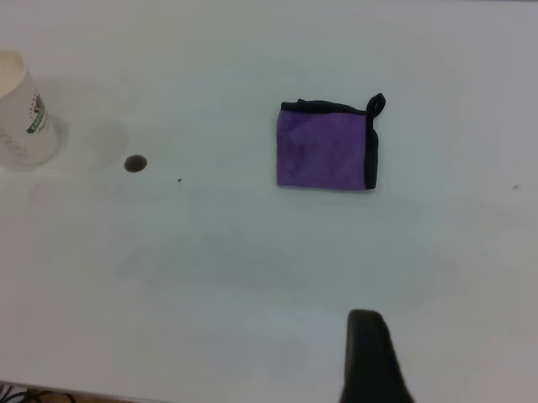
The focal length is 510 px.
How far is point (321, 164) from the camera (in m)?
0.577
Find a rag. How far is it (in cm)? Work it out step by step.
Location: (326, 151)
Endpoints: (276, 142), (377, 142)
Span in pixels = 377 - 276 = 101 px
Actual span ~ 11.6 cm
Distance from the camera = focal length * actual span / span in pixels = 510 * 11.6 / 101 = 58.6 cm
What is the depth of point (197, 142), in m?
0.615
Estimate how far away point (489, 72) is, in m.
0.638
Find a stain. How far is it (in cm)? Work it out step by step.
Location: (135, 163)
Endpoints: (124, 163), (147, 163)
Span in pixels = 147 - 124 = 23 px
Actual span ~ 2.7 cm
Distance from the camera = focal length * actual span / span in pixels = 510 * 2.7 / 23 = 59.9 cm
